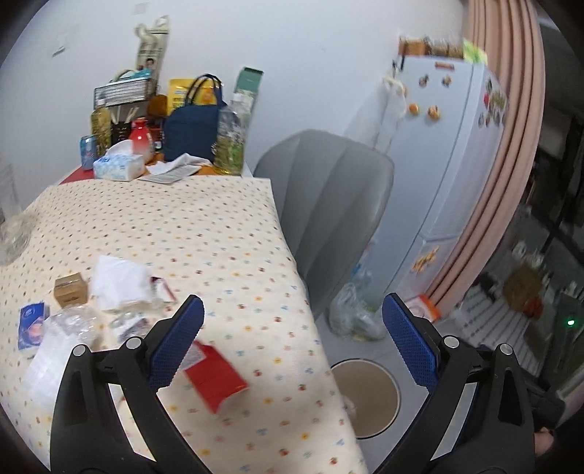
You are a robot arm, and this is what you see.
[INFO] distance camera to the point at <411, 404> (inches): 29.2
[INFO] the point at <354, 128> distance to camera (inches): 41.9
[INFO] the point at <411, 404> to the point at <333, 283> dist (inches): 34.1
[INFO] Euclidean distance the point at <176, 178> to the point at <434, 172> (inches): 38.5
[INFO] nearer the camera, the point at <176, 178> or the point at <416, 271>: point at <176, 178>
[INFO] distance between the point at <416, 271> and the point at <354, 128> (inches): 32.1
